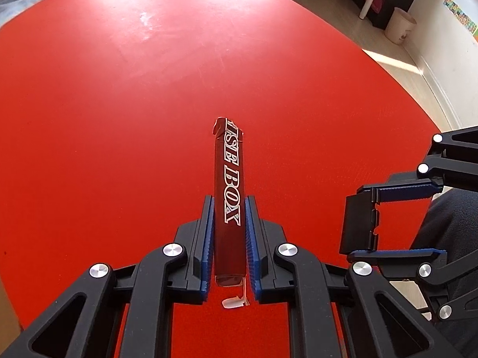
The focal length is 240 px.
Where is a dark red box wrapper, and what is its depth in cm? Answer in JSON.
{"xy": [230, 244], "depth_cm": 10.0}
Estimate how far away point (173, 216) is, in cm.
17.1
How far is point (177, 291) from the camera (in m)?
0.065
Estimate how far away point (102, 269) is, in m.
0.064
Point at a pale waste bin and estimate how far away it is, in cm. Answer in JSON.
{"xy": [401, 22], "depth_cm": 115.7}
